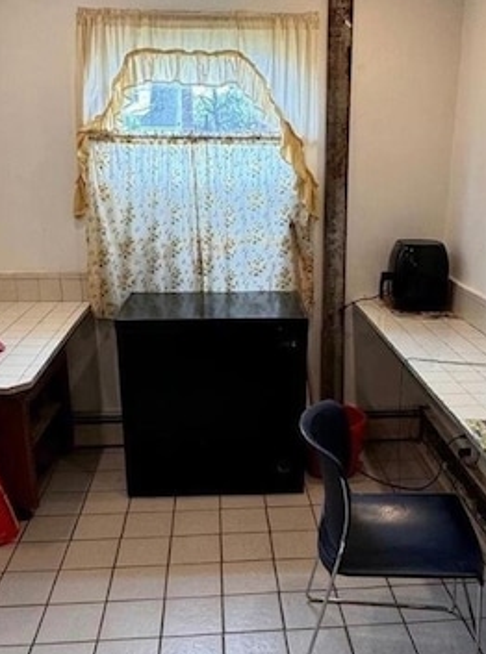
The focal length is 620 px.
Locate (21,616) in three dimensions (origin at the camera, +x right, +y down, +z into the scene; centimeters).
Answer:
(-74, 97, 208)

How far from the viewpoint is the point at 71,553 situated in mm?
2418

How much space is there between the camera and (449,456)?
9.34 feet

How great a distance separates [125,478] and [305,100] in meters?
1.97

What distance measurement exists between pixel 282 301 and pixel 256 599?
4.30 ft

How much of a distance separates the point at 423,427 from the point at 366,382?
38 cm

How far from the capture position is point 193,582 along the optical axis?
2.23 m

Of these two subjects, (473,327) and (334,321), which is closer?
(473,327)

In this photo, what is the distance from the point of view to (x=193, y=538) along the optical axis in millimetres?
2504

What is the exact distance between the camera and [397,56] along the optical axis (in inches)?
116

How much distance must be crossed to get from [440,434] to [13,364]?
1.96m

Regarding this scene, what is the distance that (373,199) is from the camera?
10.1 ft

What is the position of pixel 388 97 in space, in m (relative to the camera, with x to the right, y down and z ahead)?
(0.70, -1.09, 2.98)

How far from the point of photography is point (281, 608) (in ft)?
6.86

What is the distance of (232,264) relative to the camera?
10.1 ft

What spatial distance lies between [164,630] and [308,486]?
43.1 inches

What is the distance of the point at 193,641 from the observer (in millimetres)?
1947

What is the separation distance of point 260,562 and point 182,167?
5.86ft

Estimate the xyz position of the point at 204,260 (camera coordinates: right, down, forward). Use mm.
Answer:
(-180, -320, 3059)
